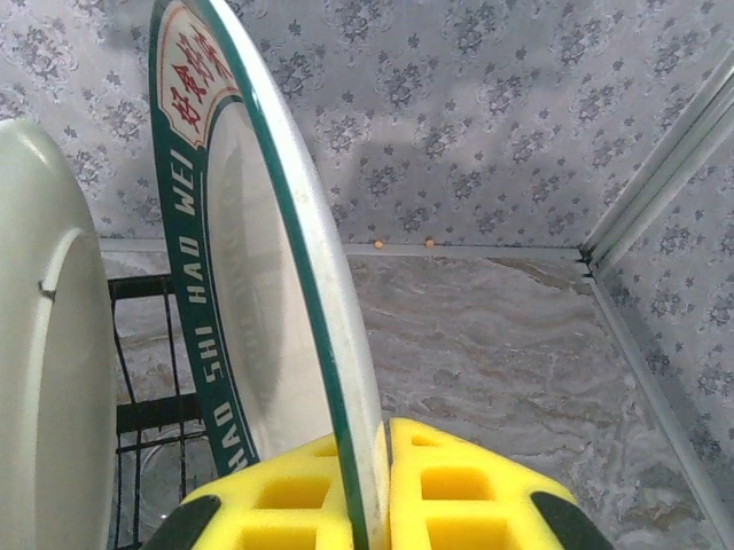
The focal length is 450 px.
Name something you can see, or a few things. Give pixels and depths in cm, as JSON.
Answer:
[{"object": "green-rimmed plate", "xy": [247, 288], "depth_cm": 19.3}]

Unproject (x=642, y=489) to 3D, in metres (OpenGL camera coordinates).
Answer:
(0.291, -0.228, -0.471)

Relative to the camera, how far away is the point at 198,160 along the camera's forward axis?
18.0cm

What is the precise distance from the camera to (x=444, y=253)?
0.660 m

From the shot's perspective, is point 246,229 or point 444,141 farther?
point 444,141

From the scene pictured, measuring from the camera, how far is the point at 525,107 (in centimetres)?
51.5

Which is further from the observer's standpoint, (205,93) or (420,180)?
(420,180)

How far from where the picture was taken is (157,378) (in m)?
0.468

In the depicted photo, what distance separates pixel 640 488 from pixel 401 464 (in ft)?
1.733

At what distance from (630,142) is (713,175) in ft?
0.338

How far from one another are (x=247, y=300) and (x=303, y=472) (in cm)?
13.4

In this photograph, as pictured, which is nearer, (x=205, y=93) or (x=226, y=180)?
(x=205, y=93)

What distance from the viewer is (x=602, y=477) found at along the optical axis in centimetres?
47.3

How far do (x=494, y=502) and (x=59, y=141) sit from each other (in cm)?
57.5

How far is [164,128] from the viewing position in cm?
17.7

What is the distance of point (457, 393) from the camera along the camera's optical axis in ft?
1.672

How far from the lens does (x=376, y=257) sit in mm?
625

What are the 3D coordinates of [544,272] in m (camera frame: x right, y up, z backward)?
(0.258, 0.005, -0.656)
